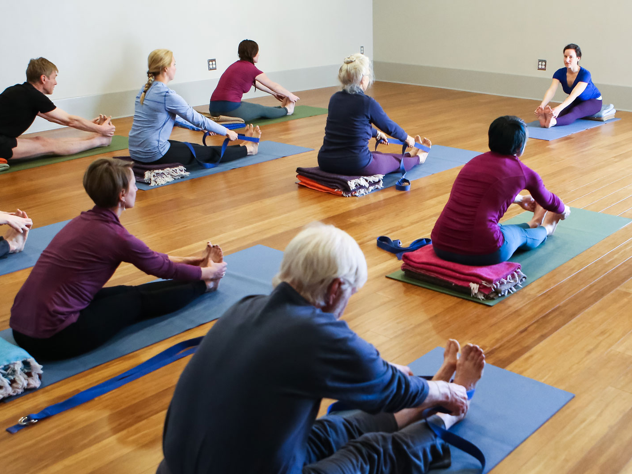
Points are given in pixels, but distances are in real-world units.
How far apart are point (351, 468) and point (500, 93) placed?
7.24 m

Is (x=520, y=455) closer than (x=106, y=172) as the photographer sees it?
Yes

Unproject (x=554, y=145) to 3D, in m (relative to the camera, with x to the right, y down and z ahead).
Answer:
(2.01, -0.77, 5.45)

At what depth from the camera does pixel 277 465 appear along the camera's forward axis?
1.36m

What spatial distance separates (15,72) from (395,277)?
5.24 meters

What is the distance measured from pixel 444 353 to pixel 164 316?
133 cm

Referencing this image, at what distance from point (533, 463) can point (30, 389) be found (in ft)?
5.58

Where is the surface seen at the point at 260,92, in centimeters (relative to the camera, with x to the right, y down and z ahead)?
(-75, -194, 857)

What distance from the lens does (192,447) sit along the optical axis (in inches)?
52.8

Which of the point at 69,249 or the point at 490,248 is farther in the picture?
the point at 490,248

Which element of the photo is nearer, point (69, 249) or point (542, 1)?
point (69, 249)

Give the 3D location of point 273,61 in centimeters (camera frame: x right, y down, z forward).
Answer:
(-57, -234, 848)

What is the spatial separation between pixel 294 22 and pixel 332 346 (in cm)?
789

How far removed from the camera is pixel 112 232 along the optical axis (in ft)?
7.79

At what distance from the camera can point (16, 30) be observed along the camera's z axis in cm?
641

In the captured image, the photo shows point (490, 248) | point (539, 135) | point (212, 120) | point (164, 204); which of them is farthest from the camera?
point (212, 120)

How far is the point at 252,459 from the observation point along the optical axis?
1332 mm

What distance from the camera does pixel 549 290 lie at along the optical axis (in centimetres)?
287

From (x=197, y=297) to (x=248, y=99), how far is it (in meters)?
5.78

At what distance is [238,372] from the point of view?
4.32ft

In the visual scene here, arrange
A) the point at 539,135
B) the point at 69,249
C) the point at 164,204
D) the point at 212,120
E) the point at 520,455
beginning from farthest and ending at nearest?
1. the point at 212,120
2. the point at 539,135
3. the point at 164,204
4. the point at 69,249
5. the point at 520,455

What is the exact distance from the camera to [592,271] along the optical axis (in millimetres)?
3044

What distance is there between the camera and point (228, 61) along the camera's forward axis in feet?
26.6
